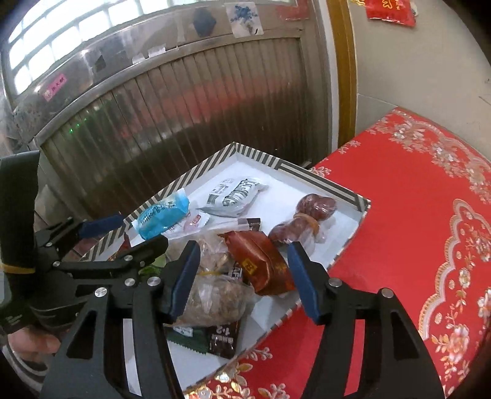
Judging by the image, how wide do you think the packet located at (234, 194) is? Use a full sentence.
Answer: The width of the packet located at (234, 194) is 6.7 centimetres.
What distance separates the packet located at (234, 194) from the camera? Use a full sentence.
Answer: Judging by eye, the packet located at (234, 194) is 22.4 centimetres from the camera.
